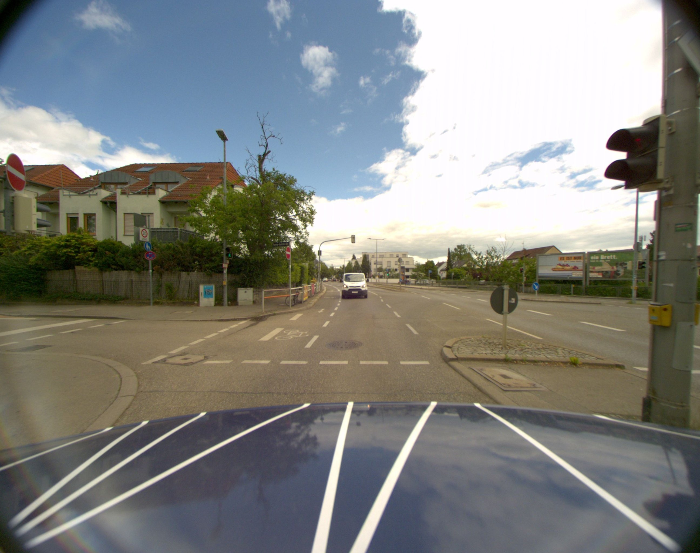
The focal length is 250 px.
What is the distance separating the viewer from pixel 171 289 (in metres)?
11.9

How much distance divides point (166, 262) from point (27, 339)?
5810mm

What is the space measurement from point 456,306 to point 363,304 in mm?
4894

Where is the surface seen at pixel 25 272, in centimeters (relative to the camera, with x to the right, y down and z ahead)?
(-1504, -32, 1135)

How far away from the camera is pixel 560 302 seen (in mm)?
15267

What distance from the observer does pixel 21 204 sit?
13.1 ft

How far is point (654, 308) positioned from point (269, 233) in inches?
544

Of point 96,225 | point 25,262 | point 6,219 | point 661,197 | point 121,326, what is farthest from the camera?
point 96,225

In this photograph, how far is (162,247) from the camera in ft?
41.0

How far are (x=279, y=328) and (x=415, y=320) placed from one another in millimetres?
4651

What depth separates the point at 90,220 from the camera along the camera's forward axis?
1584 centimetres

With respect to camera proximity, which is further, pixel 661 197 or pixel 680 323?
pixel 680 323

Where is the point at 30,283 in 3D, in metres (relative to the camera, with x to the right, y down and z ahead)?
(-14.99, 0.20, 11.49)

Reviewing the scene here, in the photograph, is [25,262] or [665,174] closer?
[665,174]

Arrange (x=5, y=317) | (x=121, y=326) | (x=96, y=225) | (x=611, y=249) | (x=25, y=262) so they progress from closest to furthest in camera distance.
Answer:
(x=121, y=326)
(x=5, y=317)
(x=25, y=262)
(x=96, y=225)
(x=611, y=249)

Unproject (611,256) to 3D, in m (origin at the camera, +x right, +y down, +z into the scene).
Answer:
(25.04, -2.22, 23.66)

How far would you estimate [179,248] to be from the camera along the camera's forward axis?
12216mm

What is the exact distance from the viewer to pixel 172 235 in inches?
538

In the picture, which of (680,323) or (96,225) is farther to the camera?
(96,225)

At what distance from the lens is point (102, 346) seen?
6082 millimetres

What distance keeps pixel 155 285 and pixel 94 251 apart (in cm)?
336

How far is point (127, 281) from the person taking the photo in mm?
11822

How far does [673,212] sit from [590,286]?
30.5 m
